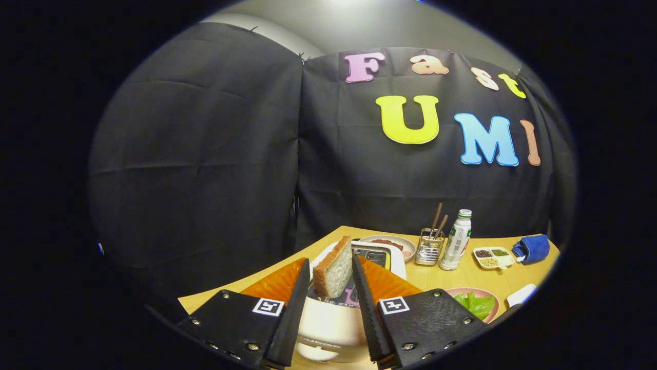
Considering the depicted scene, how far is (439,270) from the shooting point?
0.36 metres

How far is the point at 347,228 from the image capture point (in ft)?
2.59

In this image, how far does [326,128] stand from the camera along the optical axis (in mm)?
870

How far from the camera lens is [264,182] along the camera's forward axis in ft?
2.49

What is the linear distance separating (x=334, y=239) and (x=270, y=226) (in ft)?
1.20

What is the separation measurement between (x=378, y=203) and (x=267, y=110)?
78.1 centimetres

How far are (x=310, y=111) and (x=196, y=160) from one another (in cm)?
71.7

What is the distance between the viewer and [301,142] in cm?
94.4

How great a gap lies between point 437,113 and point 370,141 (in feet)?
1.30

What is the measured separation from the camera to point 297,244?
100.9 cm

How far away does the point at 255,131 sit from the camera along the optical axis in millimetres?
689

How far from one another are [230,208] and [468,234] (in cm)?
83.7

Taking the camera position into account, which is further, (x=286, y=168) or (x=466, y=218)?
(x=286, y=168)

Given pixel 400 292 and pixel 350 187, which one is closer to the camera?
pixel 400 292

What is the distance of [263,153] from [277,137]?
145 mm

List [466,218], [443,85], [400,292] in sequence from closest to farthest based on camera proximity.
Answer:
[400,292]
[466,218]
[443,85]

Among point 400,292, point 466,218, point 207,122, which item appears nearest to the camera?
point 400,292

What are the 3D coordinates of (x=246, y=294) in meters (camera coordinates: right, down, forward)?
(-0.052, 0.069, 0.071)

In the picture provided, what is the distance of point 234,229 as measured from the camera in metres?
0.62

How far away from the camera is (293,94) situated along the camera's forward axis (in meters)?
0.86

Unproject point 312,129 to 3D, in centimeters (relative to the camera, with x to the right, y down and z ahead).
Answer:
(-12.2, -41.0, 90.4)

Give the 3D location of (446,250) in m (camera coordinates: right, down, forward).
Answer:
(0.312, 0.187, 0.364)
